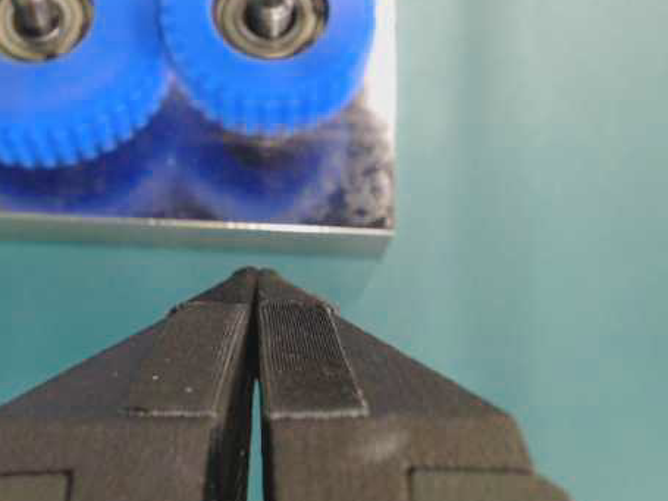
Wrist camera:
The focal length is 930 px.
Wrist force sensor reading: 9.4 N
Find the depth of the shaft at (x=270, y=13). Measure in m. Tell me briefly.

The camera is 0.261 m from the shaft at (x=270, y=13).

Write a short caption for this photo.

Gripper near a plate with gears

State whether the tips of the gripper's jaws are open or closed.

Closed

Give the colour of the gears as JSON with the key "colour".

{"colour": "blue"}

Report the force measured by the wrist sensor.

The wrist sensor measures a force of 9.4 N.

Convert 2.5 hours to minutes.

150 minutes

